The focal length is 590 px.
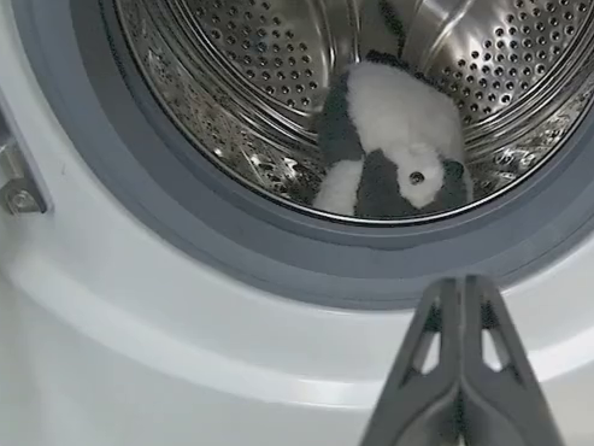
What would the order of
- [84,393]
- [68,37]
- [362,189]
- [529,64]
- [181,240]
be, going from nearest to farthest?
[68,37], [181,240], [84,393], [362,189], [529,64]

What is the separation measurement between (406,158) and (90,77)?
27.6 cm

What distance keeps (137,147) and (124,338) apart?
0.13 meters

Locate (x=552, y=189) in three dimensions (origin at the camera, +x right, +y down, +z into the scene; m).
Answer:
(0.160, -0.023, 0.358)

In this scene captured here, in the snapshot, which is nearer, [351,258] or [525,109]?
[351,258]

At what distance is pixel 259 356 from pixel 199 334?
0.137 ft

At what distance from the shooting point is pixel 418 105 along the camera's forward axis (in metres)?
0.58

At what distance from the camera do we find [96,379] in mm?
435

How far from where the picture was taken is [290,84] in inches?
27.17

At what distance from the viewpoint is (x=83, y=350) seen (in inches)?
16.53

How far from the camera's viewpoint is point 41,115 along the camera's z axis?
1.158 feet

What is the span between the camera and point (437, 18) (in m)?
0.66

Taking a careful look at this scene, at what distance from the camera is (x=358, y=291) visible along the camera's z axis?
1.279ft

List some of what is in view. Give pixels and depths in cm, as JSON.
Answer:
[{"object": "plush laundry", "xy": [389, 148], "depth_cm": 54.4}]

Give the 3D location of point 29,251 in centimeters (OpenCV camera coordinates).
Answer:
(-15.2, 1.8, 40.0)

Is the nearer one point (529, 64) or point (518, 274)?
point (518, 274)

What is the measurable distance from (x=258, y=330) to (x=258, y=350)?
0.02 meters

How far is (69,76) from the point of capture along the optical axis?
0.34 meters
